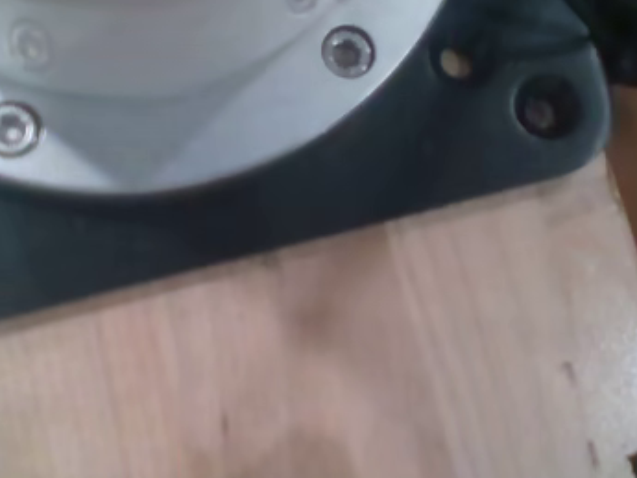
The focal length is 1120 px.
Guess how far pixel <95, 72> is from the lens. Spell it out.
one hundred twenty-three millimetres
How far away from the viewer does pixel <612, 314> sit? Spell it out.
two hundred millimetres
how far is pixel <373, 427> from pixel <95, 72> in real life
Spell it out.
ninety-one millimetres
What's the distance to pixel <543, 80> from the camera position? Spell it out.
two hundred millimetres
